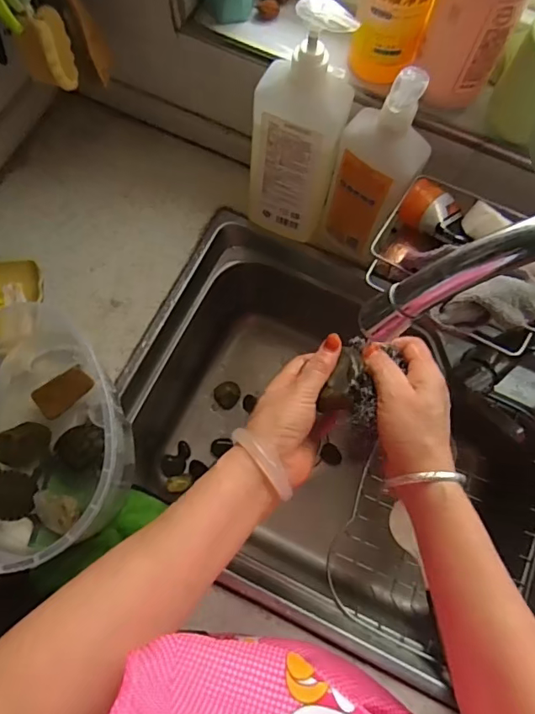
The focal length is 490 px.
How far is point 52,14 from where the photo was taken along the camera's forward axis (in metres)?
0.502

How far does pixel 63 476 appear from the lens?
550 millimetres

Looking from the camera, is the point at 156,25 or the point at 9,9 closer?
the point at 9,9

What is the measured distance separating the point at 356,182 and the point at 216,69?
26.9cm

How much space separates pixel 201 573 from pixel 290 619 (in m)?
0.249

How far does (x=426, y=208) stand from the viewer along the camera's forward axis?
0.485 meters

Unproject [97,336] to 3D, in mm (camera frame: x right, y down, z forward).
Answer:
(-217, -26, 627)

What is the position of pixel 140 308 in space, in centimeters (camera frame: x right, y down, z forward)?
(-16.6, -6.4, 64.3)

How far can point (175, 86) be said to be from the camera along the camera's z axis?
2.154ft

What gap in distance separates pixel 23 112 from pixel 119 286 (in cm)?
28.6

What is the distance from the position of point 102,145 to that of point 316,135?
361 mm

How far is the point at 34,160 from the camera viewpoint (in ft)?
2.312

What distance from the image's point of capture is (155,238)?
679 mm

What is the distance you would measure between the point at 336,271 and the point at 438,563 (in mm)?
412

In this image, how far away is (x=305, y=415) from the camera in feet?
1.314

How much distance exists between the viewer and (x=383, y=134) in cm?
47.5

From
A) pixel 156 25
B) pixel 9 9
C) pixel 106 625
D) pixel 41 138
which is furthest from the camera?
pixel 41 138

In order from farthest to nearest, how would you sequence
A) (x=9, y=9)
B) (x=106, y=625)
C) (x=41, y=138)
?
(x=41, y=138), (x=9, y=9), (x=106, y=625)

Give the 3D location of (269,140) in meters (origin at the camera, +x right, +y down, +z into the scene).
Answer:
(0.002, -0.233, 0.529)

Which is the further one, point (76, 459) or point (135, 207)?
point (135, 207)

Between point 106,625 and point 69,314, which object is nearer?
point 106,625

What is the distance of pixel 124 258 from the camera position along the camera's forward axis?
2.189 ft

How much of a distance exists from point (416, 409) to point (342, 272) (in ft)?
1.073
